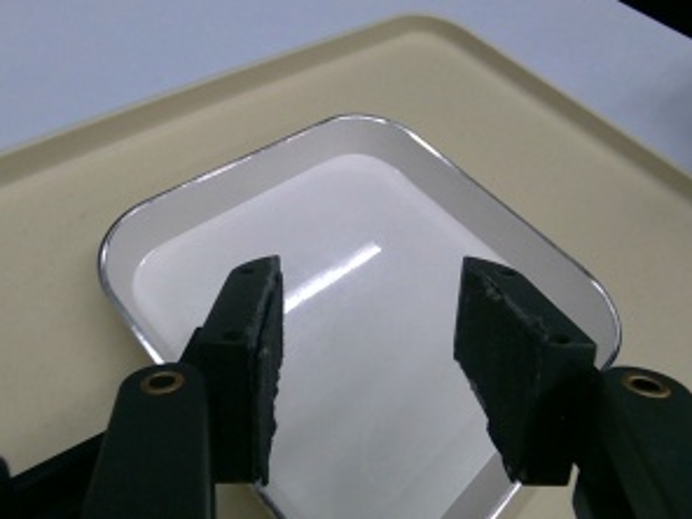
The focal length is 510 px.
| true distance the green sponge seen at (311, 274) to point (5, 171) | Not in frame |
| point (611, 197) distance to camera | 278 millimetres |
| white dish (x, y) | (347, 206) |
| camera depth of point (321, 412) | 174 millimetres |
